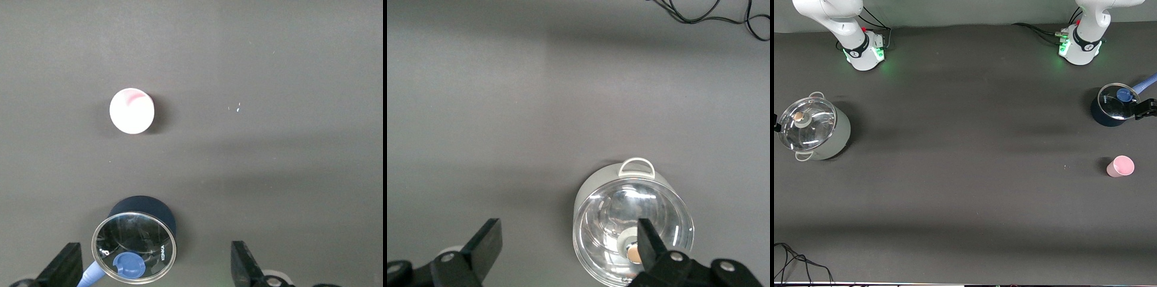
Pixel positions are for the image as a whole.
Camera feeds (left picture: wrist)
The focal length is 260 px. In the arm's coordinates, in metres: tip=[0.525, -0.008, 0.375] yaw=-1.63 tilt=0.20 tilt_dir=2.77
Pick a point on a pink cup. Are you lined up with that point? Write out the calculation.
Pink cup: at (132, 110)
Where the gripper would land: (179, 141)
Gap right in the image ≈ -0.077 m
Gap up in the image ≈ 0.070 m
Image right, in the arm's axes = (cos(yaw), sin(yaw)) = (cos(-1.63), sin(-1.63)) = (-0.059, -0.998)
Image up, in the arm's axes = (-sin(yaw), cos(yaw)) = (0.998, -0.059)
Move = gap right · image right + gap up · image up = -0.077 · (-0.059, -0.998) + 0.070 · (0.998, -0.059) = (0.074, 0.073) m
Target = tip + move = (0.525, -0.008) + (0.074, 0.073) = (0.599, 0.065) m
Length of the move = √(0.074² + 0.073²) = 0.104 m
Lined up (within 0.02 m)? 0.104 ≥ 0.02, so no
